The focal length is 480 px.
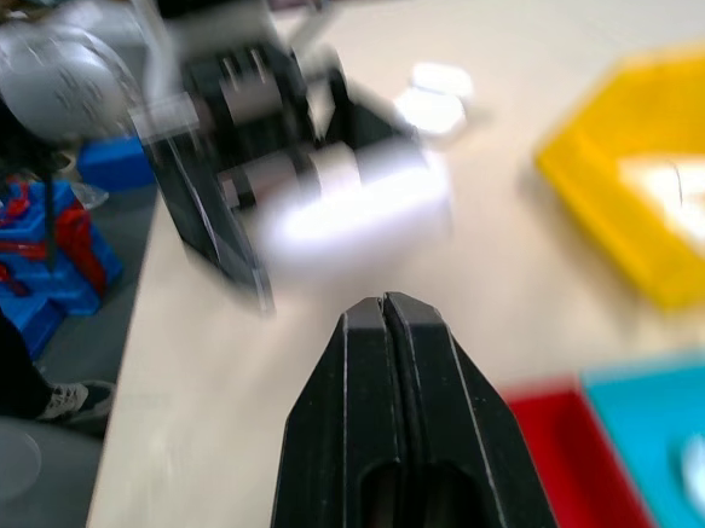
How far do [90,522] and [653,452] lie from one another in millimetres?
231

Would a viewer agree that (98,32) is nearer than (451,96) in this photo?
Yes

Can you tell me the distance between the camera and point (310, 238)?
4.83 inches

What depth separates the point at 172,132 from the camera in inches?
6.04

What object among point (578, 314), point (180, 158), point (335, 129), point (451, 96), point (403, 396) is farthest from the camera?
point (451, 96)

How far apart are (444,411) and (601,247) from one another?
0.807 feet

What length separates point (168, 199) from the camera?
0.142 meters

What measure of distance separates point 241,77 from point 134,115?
3.7cm

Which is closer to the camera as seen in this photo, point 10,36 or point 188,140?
point 188,140

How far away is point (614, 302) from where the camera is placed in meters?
0.242

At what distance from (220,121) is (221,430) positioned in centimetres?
13.8

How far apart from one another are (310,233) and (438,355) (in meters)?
0.061

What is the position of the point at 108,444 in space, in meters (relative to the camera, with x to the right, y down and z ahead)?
(-0.116, 0.086, 0.222)

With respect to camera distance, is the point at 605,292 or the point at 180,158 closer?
the point at 180,158

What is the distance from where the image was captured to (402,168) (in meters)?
0.146

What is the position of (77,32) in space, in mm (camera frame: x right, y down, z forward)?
(-132, -112, 226)

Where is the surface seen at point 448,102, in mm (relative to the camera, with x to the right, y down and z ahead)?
(71, -121, 356)

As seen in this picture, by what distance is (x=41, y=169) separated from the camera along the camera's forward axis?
0.278m

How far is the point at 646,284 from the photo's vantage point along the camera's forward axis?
0.218m

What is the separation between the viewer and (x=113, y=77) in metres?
0.230

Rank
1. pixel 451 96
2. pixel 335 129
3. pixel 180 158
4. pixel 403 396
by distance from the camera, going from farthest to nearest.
pixel 451 96, pixel 335 129, pixel 180 158, pixel 403 396

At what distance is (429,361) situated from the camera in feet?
0.226

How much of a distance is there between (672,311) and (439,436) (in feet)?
0.683
